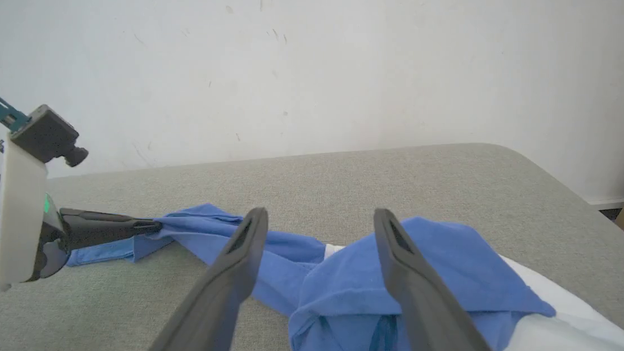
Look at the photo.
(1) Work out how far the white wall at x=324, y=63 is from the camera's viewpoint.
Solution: 58 cm, roughly.
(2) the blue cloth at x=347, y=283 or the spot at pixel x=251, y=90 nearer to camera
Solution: The blue cloth at x=347, y=283.
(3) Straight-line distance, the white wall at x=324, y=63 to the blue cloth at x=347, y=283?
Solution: That's roughly 51 cm.
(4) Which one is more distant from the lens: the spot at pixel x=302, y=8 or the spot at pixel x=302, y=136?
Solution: the spot at pixel x=302, y=136
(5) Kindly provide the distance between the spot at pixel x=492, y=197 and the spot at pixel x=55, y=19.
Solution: It's about 86 cm.
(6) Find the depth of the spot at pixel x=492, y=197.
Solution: About 36 cm.
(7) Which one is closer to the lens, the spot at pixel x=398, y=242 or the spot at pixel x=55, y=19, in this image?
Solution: Looks like the spot at pixel x=398, y=242.
